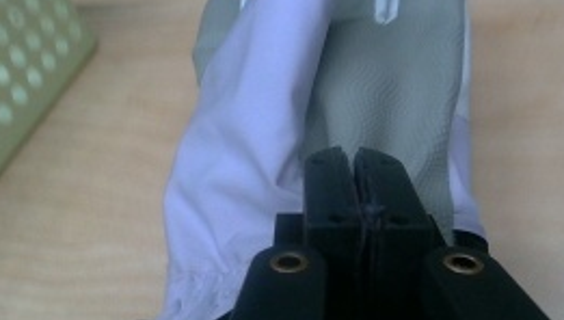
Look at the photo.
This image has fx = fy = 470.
Input: How much distance separates the camera from the surface at [163, 72]?
Output: The scene depth at the surface at [163, 72] is 29.3cm.
Input: At what distance from the camera does the surface at [411, 232] appear?
Output: The camera is separated from the surface at [411, 232] by 7.6cm.
Input: Does the surface at [39, 55] appear deeper in the image than the surface at [318, 245]?
Output: yes
Input: The surface at [271, 316] closer than 2.9cm to the lens?
Output: no
Input: What's the distance from my viewpoint to the surface at [515, 20]?
Output: Measured from the camera, the surface at [515, 20] is 24.6cm away.
